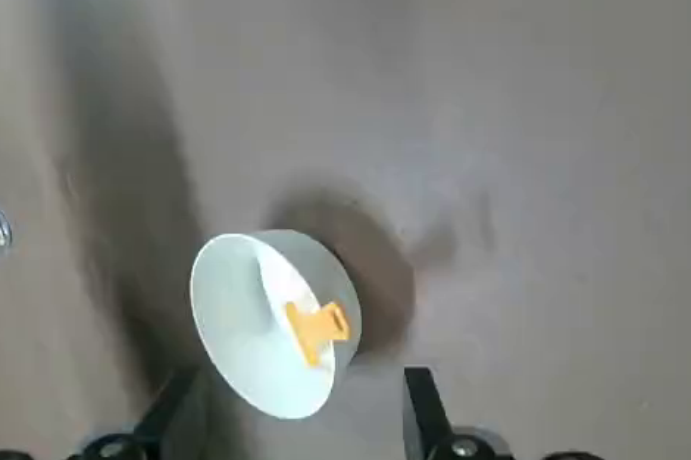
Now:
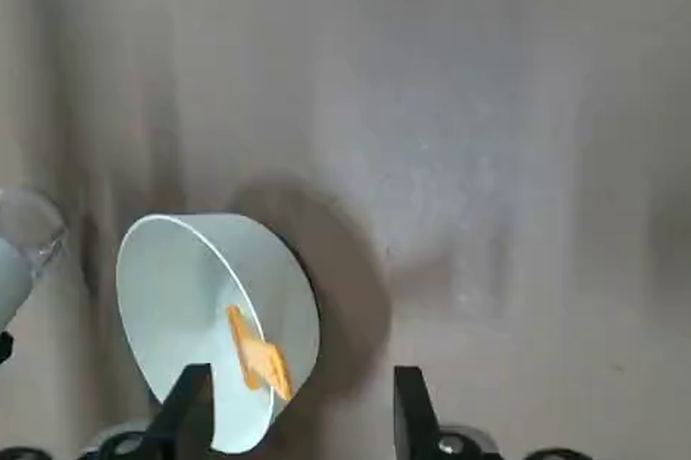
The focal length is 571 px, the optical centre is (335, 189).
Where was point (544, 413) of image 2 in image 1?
[539, 332]
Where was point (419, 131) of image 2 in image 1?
[414, 138]
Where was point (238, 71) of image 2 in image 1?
[270, 116]
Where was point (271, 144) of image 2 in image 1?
[302, 168]
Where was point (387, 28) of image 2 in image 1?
[379, 68]
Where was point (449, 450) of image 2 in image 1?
on the gripper
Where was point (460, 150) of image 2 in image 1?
[445, 146]
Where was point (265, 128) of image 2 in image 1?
[296, 157]
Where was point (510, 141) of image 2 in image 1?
[479, 133]
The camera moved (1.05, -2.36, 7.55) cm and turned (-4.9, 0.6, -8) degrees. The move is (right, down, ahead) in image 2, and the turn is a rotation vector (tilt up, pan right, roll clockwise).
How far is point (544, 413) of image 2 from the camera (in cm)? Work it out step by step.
Match in image 1: (539, 332)
Lens distortion: small
Corrected for the turn = (539, 332) rotated by (4.9, -0.6, 8) degrees = (510, 307)
Disparity in y = 307 - 413 = -106 px
Pixels from centre = 307 - 189 = 118 px
Depth = (focal length * move down - pixels from centre * move ahead) / disparity = (571 * (-2.36) - 118 * 7.55) / (-106) = (-1347.56 - 890.9) / (-106) = -2238.46 / (-106) = 21.1 cm
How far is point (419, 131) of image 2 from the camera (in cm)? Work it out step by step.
Match in image 1: (414, 138)
Lens distortion: small
Corrected for the turn = (414, 138) rotated by (4.9, -0.6, 8) degrees = (419, 100)
Disparity in y = 100 - 131 = -31 px
Pixels from centre = 100 - 189 = -89 px
Depth = (focal length * move down - pixels from centre * move ahead) / disparity = (571 * (-2.36) - (-89) * 7.55) / (-31) = (-1347.56 - (-671.95)) / (-31) = -675.61 / (-31) = 21.8 cm
